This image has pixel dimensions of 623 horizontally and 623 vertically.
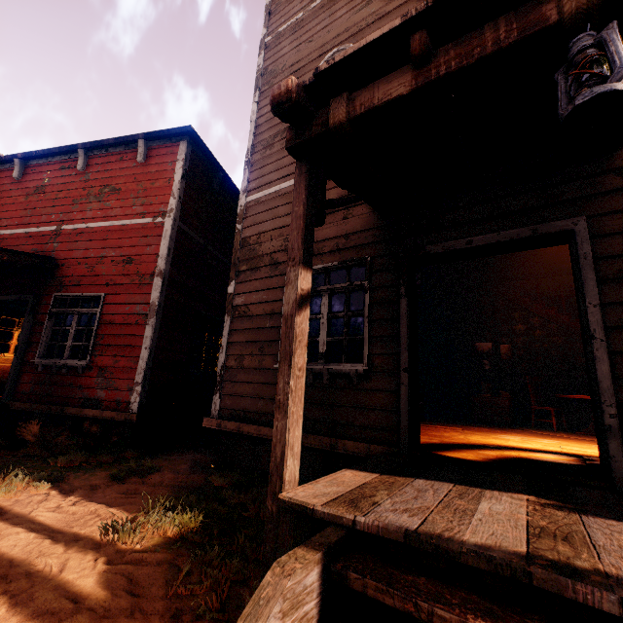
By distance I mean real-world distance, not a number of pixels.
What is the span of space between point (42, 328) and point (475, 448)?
857 centimetres

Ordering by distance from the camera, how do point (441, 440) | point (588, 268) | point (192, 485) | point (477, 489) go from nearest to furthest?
point (477, 489) < point (588, 268) < point (192, 485) < point (441, 440)

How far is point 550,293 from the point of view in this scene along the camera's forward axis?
373 inches

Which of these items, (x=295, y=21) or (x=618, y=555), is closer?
(x=618, y=555)

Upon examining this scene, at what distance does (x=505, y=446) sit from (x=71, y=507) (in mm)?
5280

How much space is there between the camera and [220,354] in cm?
534

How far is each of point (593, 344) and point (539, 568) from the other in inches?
86.9

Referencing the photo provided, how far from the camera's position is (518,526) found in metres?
1.57

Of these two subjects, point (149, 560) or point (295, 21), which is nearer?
point (149, 560)

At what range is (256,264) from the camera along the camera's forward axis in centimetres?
539

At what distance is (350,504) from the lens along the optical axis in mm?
1752

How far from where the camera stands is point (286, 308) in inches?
91.4

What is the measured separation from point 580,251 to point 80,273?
8.62m

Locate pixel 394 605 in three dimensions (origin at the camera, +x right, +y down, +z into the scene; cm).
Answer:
(33, 118, 125)

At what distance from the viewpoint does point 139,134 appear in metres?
7.21

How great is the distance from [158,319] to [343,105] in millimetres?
5482

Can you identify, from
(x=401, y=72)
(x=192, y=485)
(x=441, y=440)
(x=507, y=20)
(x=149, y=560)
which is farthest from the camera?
(x=441, y=440)

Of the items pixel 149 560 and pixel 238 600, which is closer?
pixel 238 600

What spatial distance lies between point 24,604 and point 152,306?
489cm

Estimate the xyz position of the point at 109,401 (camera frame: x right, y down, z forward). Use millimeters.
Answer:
(-3855, 1719, 5945)

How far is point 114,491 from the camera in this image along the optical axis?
3758mm

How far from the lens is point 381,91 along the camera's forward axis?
6.63 ft

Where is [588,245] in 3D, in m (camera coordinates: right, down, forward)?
(2.50, -0.59, 2.81)
